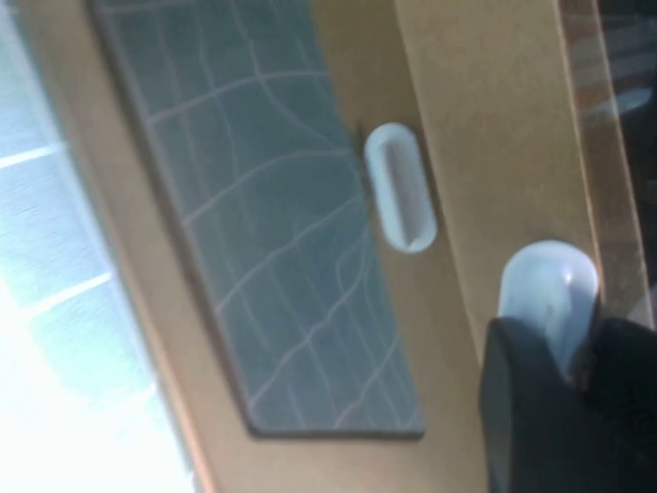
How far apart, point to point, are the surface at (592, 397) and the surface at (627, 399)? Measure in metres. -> I get 0.011 m.
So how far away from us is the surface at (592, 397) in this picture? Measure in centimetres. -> Its depth is about 11.2 cm.
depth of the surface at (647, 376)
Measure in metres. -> The surface at (647, 376) sits about 0.096 m away.
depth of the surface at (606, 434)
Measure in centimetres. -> The surface at (606, 434) sits about 7.3 cm away.
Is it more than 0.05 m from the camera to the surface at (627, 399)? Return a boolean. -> true
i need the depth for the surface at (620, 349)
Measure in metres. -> That's 0.105 m.
